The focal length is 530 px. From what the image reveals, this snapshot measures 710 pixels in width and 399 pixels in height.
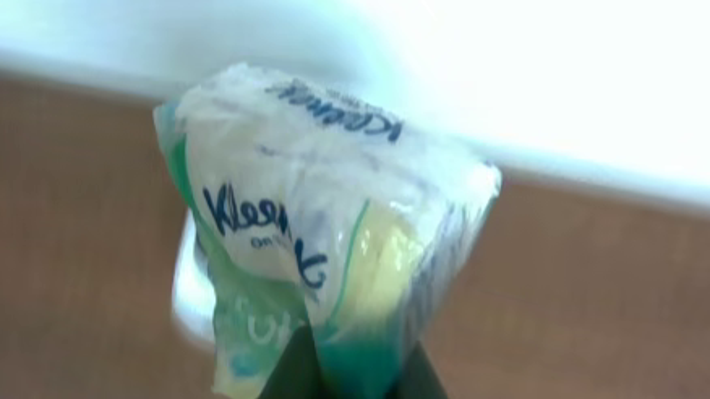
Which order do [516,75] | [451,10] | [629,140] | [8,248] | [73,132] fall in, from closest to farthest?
1. [451,10]
2. [516,75]
3. [629,140]
4. [8,248]
5. [73,132]

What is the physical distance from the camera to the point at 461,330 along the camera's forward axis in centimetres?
29.7

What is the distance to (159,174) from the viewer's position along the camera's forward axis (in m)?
0.341

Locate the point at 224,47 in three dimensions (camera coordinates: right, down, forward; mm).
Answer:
(-73, -85, 290)

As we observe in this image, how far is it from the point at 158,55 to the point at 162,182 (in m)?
0.080

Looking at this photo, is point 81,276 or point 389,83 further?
point 81,276

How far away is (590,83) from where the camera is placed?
0.247m

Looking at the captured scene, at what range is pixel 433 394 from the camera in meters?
0.070

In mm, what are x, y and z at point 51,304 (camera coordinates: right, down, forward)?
(-179, 61, 311)

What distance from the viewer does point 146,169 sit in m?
0.343

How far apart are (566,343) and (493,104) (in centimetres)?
13.6

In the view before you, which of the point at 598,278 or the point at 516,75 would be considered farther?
the point at 598,278

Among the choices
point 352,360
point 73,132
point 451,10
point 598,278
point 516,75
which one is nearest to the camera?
point 352,360

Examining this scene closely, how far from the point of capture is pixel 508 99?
0.274 metres

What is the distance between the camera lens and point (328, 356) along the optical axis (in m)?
0.074

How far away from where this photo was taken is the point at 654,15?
202mm

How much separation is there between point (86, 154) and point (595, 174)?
0.329 meters

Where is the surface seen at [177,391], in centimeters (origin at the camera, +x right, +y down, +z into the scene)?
(-9.6, 10.4, 29.1)

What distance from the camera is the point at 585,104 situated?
263mm

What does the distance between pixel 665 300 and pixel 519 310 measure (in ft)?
0.269

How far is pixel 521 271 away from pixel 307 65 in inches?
6.68

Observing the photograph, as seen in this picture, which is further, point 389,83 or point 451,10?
point 389,83

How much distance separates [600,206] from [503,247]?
2.61 inches
